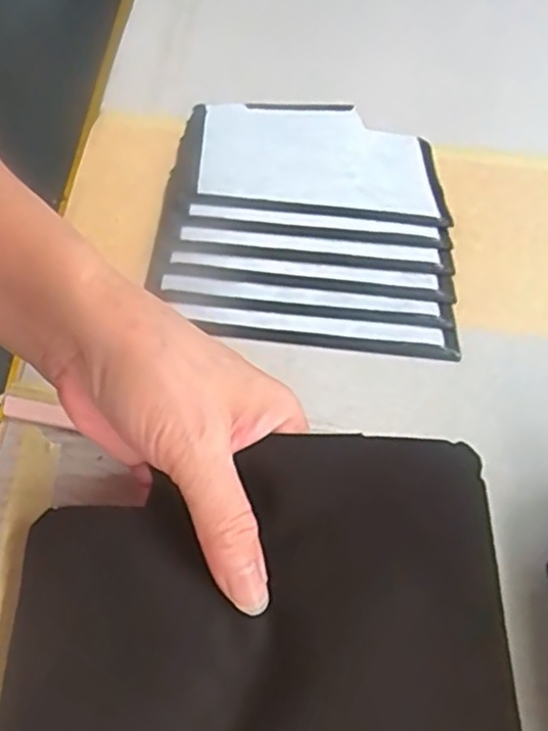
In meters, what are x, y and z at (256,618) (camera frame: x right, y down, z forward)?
(-0.007, 0.089, 0.245)

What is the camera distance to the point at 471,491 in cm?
23.8

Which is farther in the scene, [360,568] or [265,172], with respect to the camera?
[265,172]

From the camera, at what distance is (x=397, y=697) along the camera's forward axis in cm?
23.0

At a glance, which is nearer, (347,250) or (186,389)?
(186,389)

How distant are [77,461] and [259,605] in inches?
4.36

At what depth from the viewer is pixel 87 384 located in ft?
0.817

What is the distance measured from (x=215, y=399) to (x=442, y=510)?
0.283 feet

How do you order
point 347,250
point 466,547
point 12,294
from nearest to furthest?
point 466,547 < point 12,294 < point 347,250

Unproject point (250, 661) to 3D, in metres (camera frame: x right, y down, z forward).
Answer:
(-0.008, 0.102, 0.239)

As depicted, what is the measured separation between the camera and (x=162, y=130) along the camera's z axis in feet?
1.549

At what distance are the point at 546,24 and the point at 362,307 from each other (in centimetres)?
54.2

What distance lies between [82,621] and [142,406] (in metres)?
0.083

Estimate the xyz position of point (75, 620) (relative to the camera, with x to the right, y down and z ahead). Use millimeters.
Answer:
(-72, 92, 245)

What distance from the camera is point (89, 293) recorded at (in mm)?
245

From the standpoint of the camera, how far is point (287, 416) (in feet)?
0.854

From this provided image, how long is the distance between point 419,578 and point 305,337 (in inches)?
6.34

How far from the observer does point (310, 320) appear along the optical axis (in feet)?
1.231

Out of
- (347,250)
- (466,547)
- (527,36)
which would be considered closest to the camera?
(466,547)

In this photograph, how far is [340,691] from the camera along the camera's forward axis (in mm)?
233

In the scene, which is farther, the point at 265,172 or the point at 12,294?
the point at 265,172

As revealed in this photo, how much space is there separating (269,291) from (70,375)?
0.156 m

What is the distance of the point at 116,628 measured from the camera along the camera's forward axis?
0.242 metres
